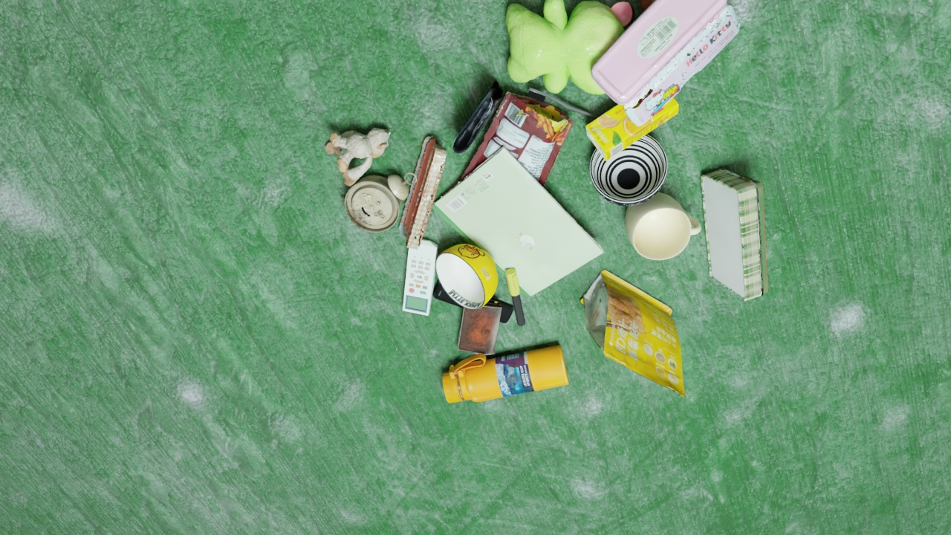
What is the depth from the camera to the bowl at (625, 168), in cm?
110.6
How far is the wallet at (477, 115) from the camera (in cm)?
106.8
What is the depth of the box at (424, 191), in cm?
113.6
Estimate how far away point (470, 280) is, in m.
1.156
